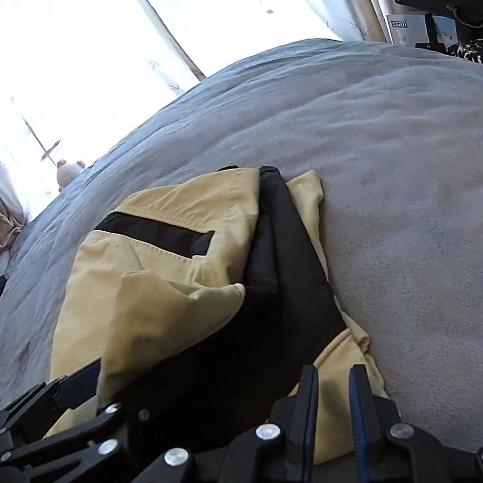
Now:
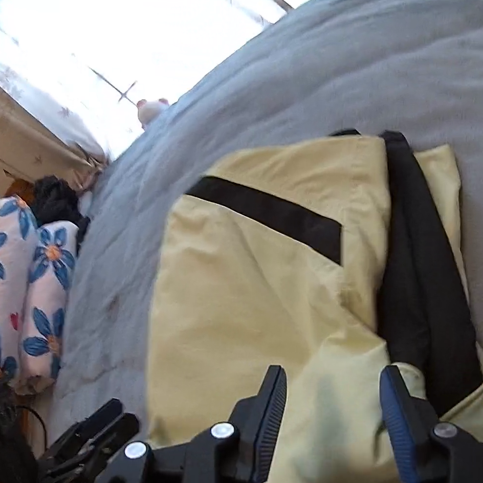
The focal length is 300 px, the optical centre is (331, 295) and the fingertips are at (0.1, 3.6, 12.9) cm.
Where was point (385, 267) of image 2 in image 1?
[247, 254]
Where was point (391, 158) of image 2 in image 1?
[263, 182]
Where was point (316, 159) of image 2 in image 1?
[201, 189]
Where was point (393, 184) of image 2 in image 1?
[263, 200]
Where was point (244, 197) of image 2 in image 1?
[141, 226]
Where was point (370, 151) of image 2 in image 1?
[245, 177]
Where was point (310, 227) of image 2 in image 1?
[194, 243]
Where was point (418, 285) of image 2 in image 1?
[278, 265]
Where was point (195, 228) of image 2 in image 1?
[98, 253]
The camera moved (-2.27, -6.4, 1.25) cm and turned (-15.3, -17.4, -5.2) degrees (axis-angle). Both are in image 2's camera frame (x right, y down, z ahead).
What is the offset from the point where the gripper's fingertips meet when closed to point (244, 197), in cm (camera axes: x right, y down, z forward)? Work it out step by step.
Match in image 1: (141, 226)
Lens distortion: too large to triangulate
Depth ~ 25.3 cm
Right of the camera ~ -7.9 cm
Down from the camera ~ -8.9 cm
From the fingertips = (right, down, depth) - fingertips = (-7.9, -8.9, 25.3) - (0.1, 3.6, 12.9) = (-8.0, -12.5, 12.4) cm
Between the fingers? no
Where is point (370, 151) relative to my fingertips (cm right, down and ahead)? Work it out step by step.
Match in image 1: (245, 177)
Lens distortion: large, but it has little effect on this depth
Corrected for the turn = (245, 177) rotated by (15.3, 17.4, 5.2) degrees = (349, 73)
Shift in y = 73 - 151 = -78 px
Pixels from centre = 73 - 295 = -222 px
Depth = (focal length * move down - pixels from centre * move ahead) / shift = (300 * (-6.4) - (-222) * 1.25) / (-78) = (-1920 - (-277.5)) / (-78) = -1642.5 / (-78) = 21.1 cm
Right of the camera ~ 3.0 cm
Down from the camera ~ -11.2 cm
From the fingertips = (right, down, depth) - fingertips = (3.0, -11.2, 21.1) - (0.1, 3.6, 12.9) = (2.9, -14.8, 8.2) cm
Between the fingers? no
